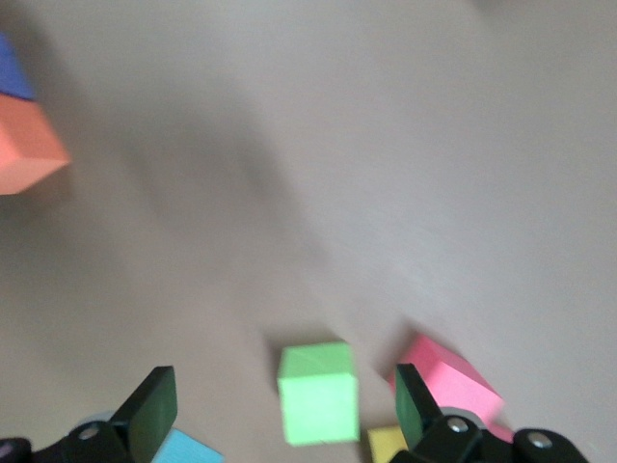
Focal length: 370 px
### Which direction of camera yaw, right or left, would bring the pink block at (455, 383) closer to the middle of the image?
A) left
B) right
B)

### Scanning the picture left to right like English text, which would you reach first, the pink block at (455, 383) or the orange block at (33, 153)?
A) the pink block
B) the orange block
B)

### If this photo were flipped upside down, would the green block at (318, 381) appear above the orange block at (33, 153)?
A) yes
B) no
A)

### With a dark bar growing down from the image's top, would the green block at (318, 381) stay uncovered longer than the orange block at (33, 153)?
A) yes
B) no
A)

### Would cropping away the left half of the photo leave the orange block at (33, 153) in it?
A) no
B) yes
A)

